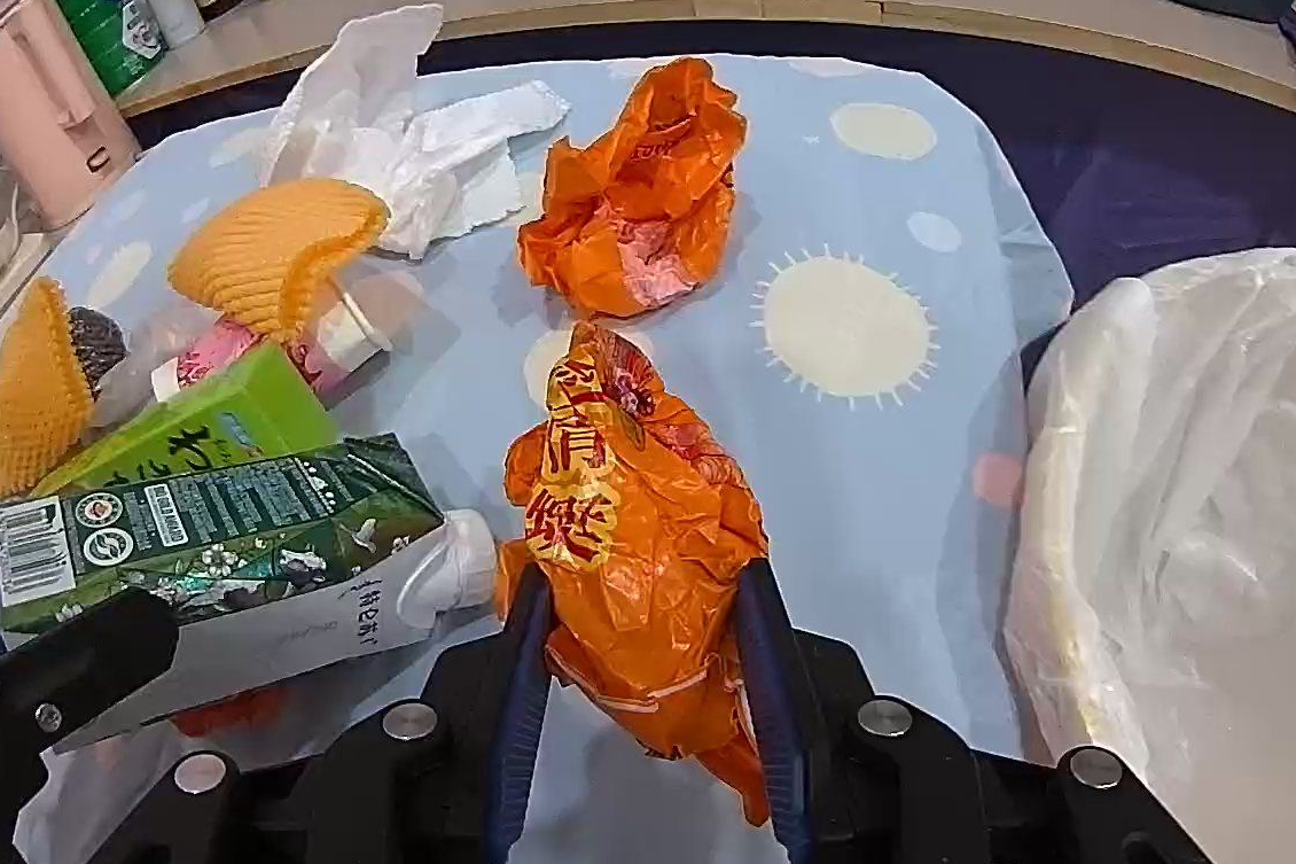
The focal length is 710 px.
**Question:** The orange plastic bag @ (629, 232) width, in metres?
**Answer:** 0.062 m.

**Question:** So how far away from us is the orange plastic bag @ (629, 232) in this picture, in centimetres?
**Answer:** 24.2 cm.

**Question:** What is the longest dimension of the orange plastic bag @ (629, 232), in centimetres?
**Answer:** 9.2 cm.

